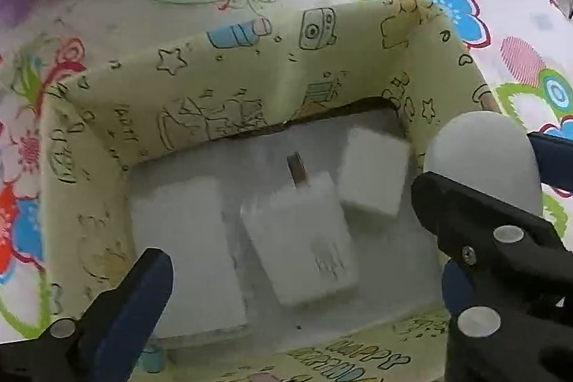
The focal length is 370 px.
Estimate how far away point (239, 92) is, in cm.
17.9
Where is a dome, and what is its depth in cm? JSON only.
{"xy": [481, 160], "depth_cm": 11.4}
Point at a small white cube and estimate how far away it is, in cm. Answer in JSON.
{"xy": [373, 177], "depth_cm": 19.8}
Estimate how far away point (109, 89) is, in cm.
14.6
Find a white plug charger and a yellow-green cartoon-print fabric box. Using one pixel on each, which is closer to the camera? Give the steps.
White plug charger: pixel (302, 243), depth ≈ 18.2 cm
Yellow-green cartoon-print fabric box: pixel (242, 46), depth ≈ 15.2 cm
Compare the depths: 15.2 < 18.2
Closer: yellow-green cartoon-print fabric box
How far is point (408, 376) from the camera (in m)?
0.103
